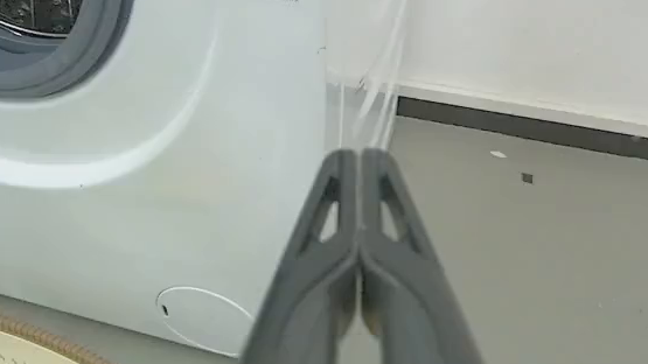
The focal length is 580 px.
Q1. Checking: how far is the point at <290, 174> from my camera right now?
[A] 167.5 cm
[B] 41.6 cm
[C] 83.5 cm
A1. [B]

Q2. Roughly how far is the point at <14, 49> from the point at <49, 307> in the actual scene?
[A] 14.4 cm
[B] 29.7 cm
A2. [B]

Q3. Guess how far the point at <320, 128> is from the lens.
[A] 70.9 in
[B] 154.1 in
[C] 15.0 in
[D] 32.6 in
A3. [C]

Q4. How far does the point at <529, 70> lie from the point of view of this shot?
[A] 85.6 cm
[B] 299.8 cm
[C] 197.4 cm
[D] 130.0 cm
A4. [A]

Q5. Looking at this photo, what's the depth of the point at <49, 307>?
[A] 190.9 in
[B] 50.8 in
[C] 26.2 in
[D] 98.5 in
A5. [C]

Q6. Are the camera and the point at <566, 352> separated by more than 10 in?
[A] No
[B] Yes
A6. [B]

